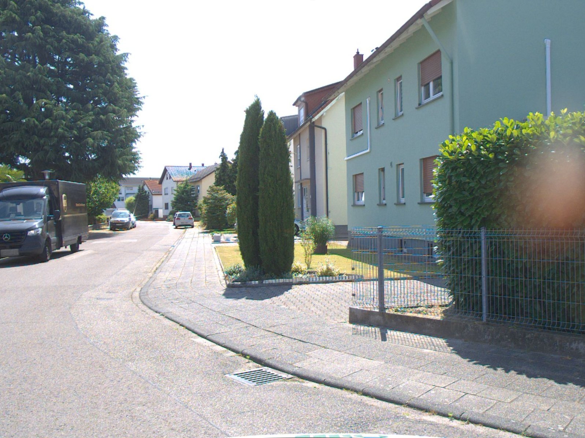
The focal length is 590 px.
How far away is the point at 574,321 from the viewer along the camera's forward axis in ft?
20.8

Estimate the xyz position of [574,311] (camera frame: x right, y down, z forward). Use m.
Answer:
(3.07, 0.97, 6.35)

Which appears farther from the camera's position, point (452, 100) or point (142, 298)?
point (452, 100)

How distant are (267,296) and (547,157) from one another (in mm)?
5742

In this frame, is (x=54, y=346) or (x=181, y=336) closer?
(x=54, y=346)

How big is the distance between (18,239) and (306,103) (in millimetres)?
23958

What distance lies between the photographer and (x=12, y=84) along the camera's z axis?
40.4 m

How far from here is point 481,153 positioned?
23.2 ft

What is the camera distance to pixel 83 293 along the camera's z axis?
1261 cm

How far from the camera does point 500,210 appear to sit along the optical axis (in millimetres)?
6895

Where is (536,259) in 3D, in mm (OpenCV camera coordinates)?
(2706, 430, 6468)

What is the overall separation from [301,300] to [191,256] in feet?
39.3

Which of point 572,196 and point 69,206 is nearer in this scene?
point 572,196

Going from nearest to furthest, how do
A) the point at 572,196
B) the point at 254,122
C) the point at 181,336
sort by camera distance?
the point at 572,196 < the point at 181,336 < the point at 254,122

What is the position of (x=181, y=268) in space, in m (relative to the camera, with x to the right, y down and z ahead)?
(-3.22, 1.38, 17.23)

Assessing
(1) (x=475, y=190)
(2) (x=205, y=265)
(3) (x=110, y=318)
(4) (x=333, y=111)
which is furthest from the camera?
(4) (x=333, y=111)

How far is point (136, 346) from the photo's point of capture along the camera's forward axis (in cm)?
742

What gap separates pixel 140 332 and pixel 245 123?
6097 millimetres

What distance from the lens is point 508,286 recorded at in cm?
695

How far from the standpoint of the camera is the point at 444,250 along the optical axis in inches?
288

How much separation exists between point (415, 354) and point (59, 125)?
37741 millimetres

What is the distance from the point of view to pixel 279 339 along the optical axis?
733 cm

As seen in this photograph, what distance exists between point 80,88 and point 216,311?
143ft
